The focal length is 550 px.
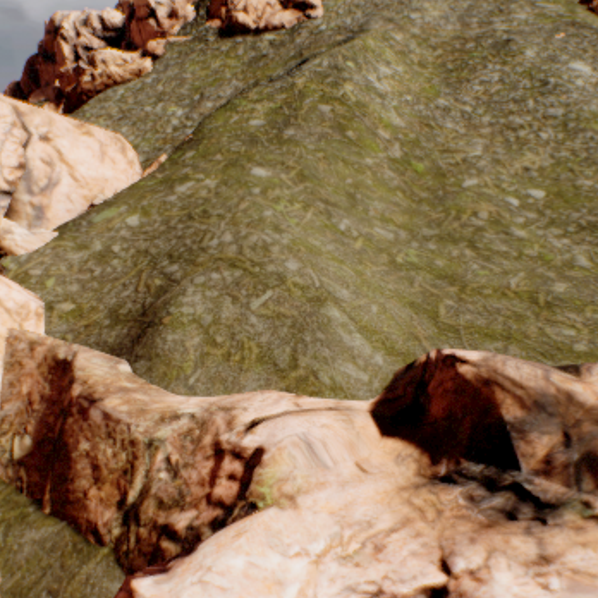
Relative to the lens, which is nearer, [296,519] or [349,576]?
[349,576]

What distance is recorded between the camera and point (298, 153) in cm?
3137

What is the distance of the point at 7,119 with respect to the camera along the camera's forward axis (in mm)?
26461

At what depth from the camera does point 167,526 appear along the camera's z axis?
12.7 metres

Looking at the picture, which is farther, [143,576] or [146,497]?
[146,497]

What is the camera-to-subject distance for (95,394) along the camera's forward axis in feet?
51.2

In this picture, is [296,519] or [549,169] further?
[549,169]

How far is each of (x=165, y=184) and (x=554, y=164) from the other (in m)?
21.8

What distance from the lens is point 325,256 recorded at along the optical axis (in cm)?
2246

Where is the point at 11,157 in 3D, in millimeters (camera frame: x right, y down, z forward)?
(-13654, -6652, 25880)

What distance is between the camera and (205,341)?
18426 mm

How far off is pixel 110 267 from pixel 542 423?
1826cm

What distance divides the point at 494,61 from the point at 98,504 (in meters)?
45.7

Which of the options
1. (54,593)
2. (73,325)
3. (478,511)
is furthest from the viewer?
(73,325)

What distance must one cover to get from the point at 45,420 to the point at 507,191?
25201 mm

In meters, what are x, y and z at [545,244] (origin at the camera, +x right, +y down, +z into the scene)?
(11.15, -2.39, 25.55)

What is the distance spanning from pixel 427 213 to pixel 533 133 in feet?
40.0

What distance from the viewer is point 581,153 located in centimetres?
3238

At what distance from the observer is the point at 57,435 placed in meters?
16.0

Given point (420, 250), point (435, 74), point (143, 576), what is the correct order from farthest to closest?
point (435, 74) > point (420, 250) > point (143, 576)

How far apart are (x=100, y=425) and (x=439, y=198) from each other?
71.6 feet

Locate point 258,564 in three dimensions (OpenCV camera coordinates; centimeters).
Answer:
(-74, 482, 971)

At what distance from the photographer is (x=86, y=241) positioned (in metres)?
26.0
